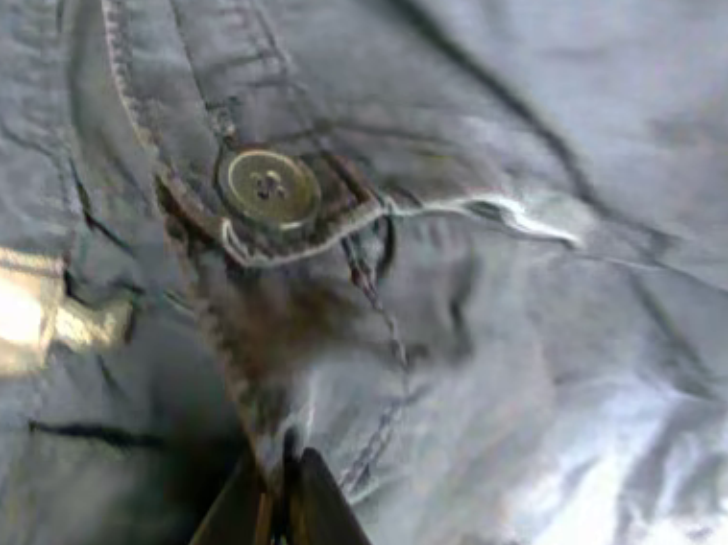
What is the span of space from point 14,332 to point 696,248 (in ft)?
0.868

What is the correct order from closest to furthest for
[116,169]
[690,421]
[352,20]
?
[116,169]
[352,20]
[690,421]

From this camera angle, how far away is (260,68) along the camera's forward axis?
17.1 centimetres

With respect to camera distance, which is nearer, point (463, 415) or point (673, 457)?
point (463, 415)

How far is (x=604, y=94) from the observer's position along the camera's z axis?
9.11 inches

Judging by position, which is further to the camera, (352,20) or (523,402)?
(523,402)

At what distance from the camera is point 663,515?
0.335 metres

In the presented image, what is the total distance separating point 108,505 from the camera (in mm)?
193

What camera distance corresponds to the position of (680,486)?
331 mm

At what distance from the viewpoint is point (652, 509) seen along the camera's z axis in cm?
33.1

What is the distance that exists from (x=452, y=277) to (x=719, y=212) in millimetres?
133

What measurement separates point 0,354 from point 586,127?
0.206 m

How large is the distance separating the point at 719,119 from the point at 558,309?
10.0cm

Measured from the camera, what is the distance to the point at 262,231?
0.184m

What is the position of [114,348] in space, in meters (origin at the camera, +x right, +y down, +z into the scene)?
(-0.073, 0.022, 0.175)

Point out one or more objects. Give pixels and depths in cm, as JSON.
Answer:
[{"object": "waistband button", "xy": [269, 189], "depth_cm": 18.2}]

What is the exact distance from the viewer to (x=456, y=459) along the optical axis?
0.259 meters

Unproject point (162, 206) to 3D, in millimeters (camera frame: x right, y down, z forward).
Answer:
(-56, -18, 167)
